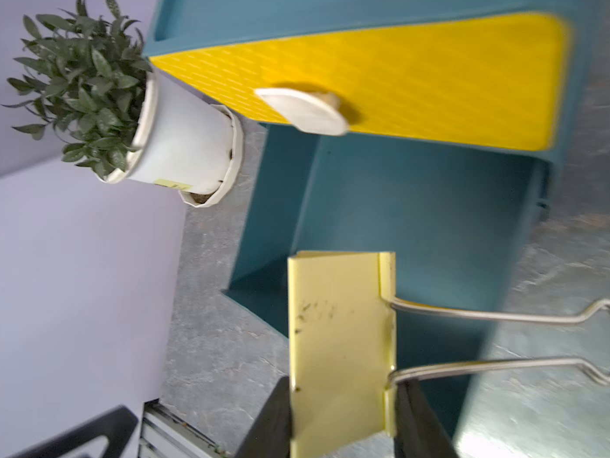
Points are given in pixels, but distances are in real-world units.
(1) How much is the distance from pixel (502, 64) to pixel (600, 216)?
Solution: I'd say 21.5cm.
(2) Is it the case that pixel (509, 40) lies farther from the camera than pixel (89, 346)? (yes/no)
Solution: No
(3) Where along the depth axis is pixel (600, 216), counting from the camera?
Solution: Its depth is about 19.2cm.
(4) Between pixel (365, 295) and pixel (261, 385), which is nearer the lens?
Solution: Pretty sure it's pixel (365, 295).
